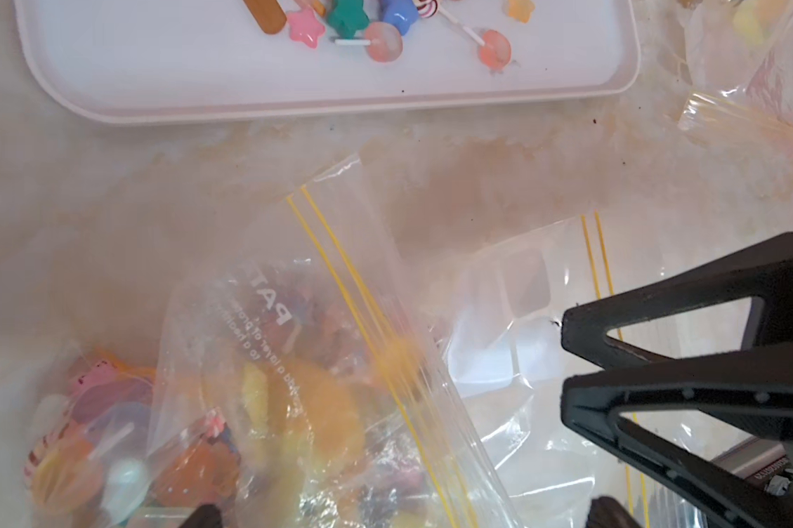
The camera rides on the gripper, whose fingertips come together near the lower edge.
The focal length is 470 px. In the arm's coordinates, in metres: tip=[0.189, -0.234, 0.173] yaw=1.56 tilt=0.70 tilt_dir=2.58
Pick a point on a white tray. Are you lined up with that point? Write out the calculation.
White tray: pixel (147, 46)
Where the gripper would land if lowered straight down: (268, 395)
Gap right in the picture ≈ -0.065 m
Gap up in the picture ≈ 0.161 m
Picture right, in the arm's axes = (cos(yaw), sin(yaw)) = (cos(1.56), sin(1.56)) = (0.011, 1.000)
Picture up, in the arm's axes = (-sin(yaw), cos(yaw)) = (-1.000, 0.011)
Move = gap right × picture right + gap up × picture up = -0.065 × (0.011, 1.000) + 0.161 × (-1.000, 0.011) = (-0.162, -0.063) m
Target = tip + move = (0.189, -0.234) + (-0.162, -0.063) = (0.027, -0.297) m
Distance to move = √((-0.162)² + (-0.063)²) = 0.174 m
Lined up (within 0.02 m)? 0.174 ≥ 0.02, so no
